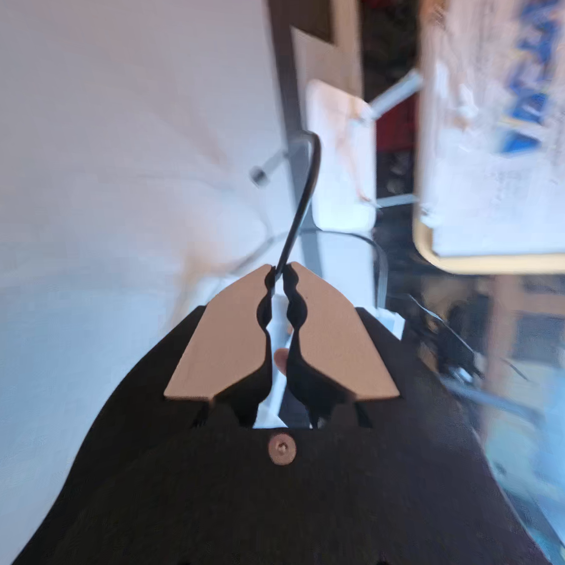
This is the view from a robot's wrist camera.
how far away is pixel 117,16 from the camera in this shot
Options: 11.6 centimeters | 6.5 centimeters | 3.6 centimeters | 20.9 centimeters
20.9 centimeters
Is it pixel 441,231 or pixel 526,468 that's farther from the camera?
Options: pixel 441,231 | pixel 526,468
pixel 526,468
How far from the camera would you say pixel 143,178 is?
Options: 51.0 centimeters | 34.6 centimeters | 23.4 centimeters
23.4 centimeters
